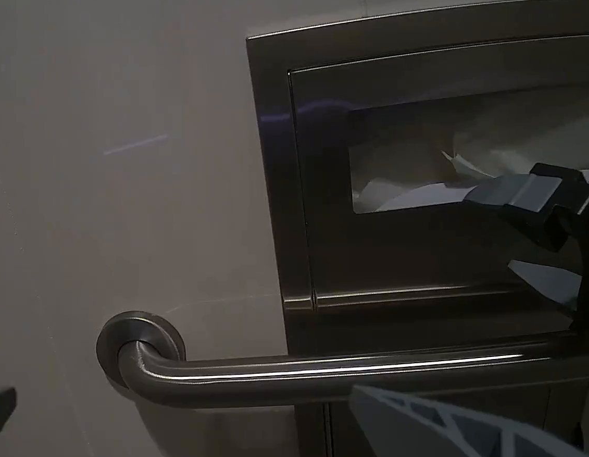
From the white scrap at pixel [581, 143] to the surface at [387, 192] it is 15.2cm.
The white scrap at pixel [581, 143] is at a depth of 40.2cm.
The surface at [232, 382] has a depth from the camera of 37.6cm.
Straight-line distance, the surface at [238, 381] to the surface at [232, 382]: 0.4cm.
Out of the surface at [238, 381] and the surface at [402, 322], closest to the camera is the surface at [238, 381].
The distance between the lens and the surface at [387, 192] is 40.0cm.
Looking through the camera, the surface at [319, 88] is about 36.1cm away.
